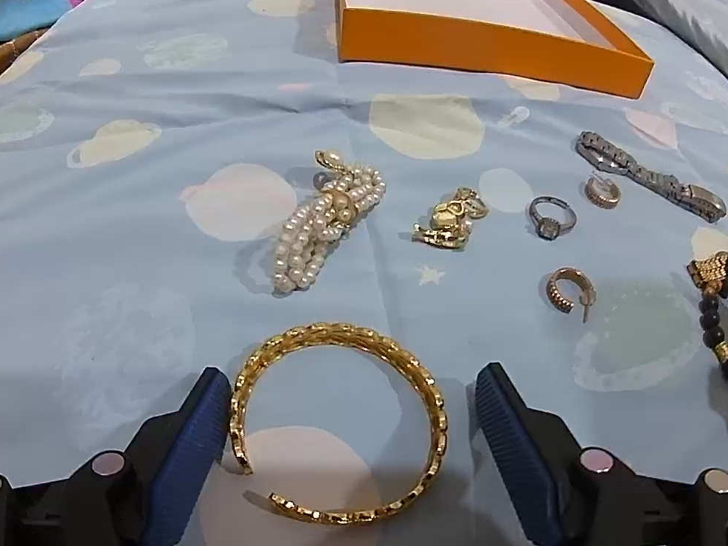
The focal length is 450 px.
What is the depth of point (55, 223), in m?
0.156
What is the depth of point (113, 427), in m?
0.110
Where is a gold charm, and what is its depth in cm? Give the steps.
Location: (451, 227)
Opposite edges: (435, 205), (468, 239)
Size in the image = sqrt((468 - 435)^2 + (239 - 205)^2) = 47 px
True size ≈ 1.8 cm
Distance from the camera = focal length * true size / size in the image = 450 * 1.8 / 47 = 17.2 cm
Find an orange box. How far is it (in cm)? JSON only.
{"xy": [389, 27], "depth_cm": 22.7}
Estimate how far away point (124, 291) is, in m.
0.140
